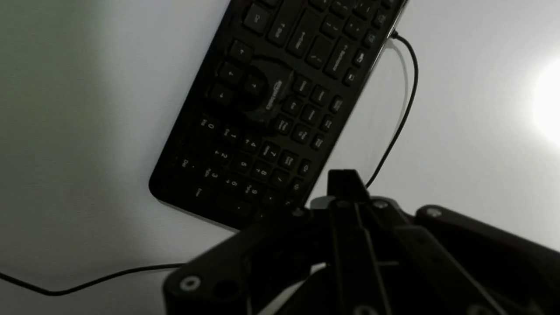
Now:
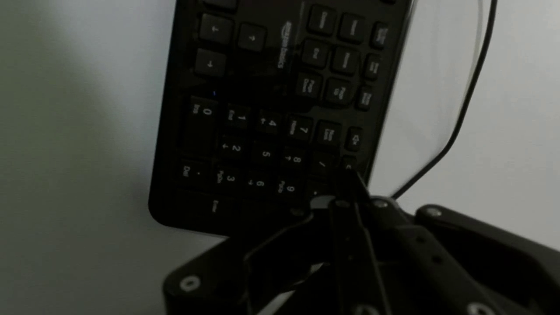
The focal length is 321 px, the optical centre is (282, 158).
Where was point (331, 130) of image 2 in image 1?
[291, 158]
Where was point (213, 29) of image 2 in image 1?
[230, 73]
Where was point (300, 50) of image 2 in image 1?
[283, 101]
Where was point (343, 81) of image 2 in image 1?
[307, 127]
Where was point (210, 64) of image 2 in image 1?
[221, 95]
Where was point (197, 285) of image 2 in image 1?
on the gripper
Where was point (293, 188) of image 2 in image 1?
[256, 191]
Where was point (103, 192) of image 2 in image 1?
[116, 164]
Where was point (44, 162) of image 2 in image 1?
[80, 133]
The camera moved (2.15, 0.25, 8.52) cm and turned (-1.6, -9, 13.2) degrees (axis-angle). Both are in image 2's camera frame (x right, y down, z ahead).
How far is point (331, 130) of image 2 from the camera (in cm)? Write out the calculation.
Match in image 1: (291, 158)
Lens distortion: small
With the camera's turn undone = (291, 158) rotated by (1.6, 9, -13.2) degrees = (340, 141)
Shift in y = 141 - 130 = 11 px
Pixels from centre = 141 - 158 = -17 px
Depth = (focal length × move down - pixels from centre × move ahead) / shift = (321 × 0.25 - (-17) × 8.52) / 11 = (80.25 - (-144.84)) / 11 = 225.09 / 11 = 20.5 cm
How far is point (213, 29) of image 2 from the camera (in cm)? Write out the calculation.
Match in image 1: (230, 73)
Lens distortion: small
With the camera's turn undone = (230, 73) rotated by (1.6, 9, -13.2) degrees = (261, 73)
Shift in x = 261 - 213 = 48 px
Pixels from centre = 261 - 282 = -21 px
Depth = (focal length × move right - pixels from centre × move ahead) / shift = (321 × 2.15 - (-21) × 8.52) / 48 = (690.15 - (-178.92)) / 48 = 869.07 / 48 = 18.1 cm
